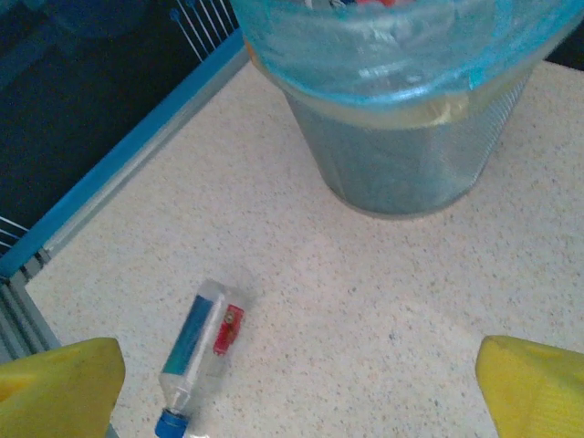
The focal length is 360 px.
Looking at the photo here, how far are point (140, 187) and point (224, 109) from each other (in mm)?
185

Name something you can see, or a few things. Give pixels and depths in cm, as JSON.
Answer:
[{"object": "blue-capped bottle", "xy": [193, 354], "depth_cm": 36.6}]

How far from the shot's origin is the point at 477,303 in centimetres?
36.8

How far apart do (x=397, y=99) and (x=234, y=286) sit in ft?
0.999

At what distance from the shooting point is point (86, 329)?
1.546 ft

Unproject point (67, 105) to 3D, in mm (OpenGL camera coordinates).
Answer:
(-347, 181, -545)

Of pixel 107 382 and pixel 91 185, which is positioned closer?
pixel 107 382

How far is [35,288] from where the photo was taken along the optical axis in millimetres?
525

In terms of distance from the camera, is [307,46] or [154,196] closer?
[307,46]

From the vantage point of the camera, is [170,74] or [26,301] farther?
[170,74]

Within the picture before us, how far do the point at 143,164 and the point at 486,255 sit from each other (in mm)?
519

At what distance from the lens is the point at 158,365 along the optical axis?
42.5 centimetres

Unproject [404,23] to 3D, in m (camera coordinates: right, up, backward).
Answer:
(0.054, 0.097, -0.173)

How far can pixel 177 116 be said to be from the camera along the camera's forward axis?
0.630 m

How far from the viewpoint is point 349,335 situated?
15.18 inches

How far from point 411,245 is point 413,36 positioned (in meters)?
0.273

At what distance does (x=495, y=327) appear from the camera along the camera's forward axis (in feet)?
1.161

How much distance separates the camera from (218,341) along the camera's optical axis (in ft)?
1.221
